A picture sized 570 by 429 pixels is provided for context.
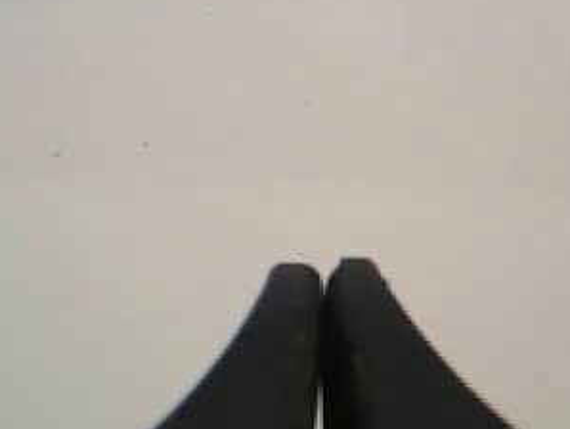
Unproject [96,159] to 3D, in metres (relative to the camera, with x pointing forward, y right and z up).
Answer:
(0.450, -0.089, 0.026)

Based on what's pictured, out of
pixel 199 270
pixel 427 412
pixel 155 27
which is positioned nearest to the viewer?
pixel 427 412

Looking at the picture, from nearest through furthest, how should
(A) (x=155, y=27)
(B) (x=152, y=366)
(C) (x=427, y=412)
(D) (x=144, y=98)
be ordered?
(C) (x=427, y=412), (B) (x=152, y=366), (D) (x=144, y=98), (A) (x=155, y=27)

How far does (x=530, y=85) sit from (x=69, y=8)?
10.99 inches

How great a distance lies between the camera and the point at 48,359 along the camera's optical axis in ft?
1.17

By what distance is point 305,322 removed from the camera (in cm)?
9.9

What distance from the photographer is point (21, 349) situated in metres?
0.36

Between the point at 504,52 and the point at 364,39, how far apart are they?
3.12 inches

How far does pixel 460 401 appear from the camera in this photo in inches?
3.32

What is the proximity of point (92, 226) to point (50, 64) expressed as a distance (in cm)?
14.6

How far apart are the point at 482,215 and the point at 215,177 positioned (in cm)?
12.3

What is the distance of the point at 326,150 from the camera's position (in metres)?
0.45

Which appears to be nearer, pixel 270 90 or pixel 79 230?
pixel 79 230

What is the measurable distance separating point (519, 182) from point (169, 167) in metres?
0.16

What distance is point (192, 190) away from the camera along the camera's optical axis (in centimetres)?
42.9

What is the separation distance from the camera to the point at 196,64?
1.693ft

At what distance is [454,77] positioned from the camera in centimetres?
49.9

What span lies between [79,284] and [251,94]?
152 millimetres

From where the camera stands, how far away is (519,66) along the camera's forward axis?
506 mm

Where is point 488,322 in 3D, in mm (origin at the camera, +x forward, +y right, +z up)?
(364, 78, -41)

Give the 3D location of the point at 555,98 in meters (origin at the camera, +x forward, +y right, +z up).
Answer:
(0.480, 0.140, 0.060)

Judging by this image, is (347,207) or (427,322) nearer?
(427,322)

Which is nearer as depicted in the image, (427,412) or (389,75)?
(427,412)
